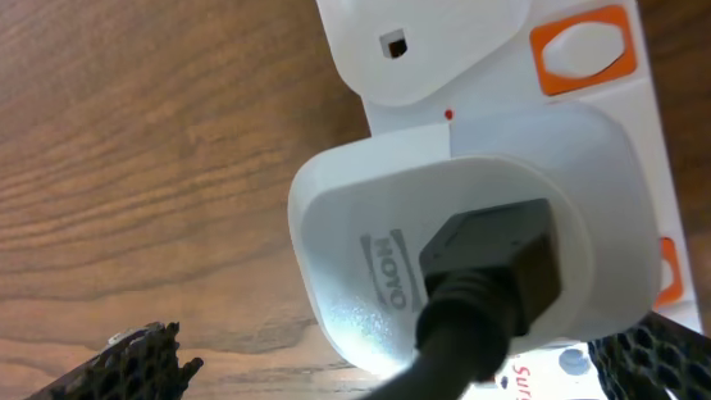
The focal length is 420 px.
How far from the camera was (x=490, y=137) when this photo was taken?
0.070 m

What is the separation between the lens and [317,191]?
0.082m

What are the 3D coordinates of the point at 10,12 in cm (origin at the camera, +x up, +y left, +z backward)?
(8.2, 15.0, -18.3)

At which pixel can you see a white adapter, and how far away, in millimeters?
[356,236], 80 millimeters

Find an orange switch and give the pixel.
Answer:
(582, 48)

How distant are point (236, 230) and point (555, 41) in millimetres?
127

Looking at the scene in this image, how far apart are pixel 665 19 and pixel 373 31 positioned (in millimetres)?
74

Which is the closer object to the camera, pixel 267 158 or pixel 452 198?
pixel 452 198

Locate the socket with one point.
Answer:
(602, 105)

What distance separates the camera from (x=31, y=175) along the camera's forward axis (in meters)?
0.201

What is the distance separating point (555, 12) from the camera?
87 millimetres

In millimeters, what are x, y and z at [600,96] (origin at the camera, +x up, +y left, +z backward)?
(23, -54, -90)

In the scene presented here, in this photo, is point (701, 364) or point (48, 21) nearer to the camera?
point (701, 364)

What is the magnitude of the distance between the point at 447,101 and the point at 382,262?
1.71 inches

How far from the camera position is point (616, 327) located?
71 mm

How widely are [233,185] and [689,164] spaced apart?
14.5 centimetres

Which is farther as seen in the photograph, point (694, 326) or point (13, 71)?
point (13, 71)

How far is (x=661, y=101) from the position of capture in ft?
0.343

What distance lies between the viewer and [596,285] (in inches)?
2.62

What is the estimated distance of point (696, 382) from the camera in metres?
0.061
